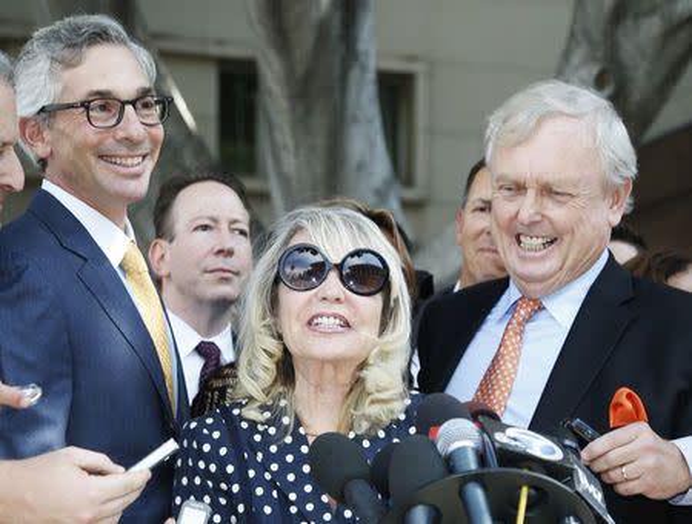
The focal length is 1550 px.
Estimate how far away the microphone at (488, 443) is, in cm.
314.5
